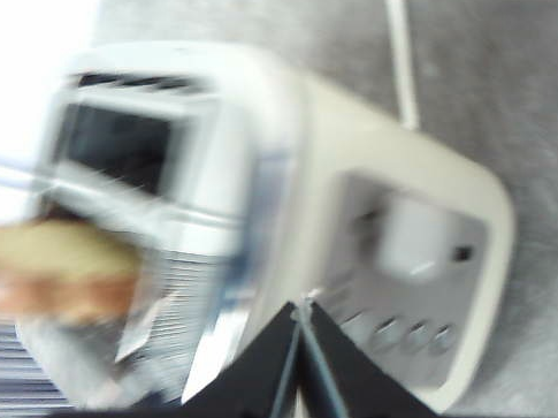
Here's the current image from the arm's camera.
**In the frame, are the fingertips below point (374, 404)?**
No.

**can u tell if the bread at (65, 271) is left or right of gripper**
Relative to my fingers, the bread at (65, 271) is on my left.

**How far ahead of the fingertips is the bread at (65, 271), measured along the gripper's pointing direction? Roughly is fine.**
The bread at (65, 271) lies ahead of the gripper tips, along the gripper axis, by 3 inches.

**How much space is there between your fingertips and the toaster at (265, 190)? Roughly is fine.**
From the end effector fingertips to the toaster at (265, 190) it is 2 inches.

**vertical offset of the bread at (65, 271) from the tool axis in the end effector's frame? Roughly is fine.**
The up/down move of the end effector in its own frame that lines it up with the bread at (65, 271) is 1 inch down.

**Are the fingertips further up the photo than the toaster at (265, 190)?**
No.

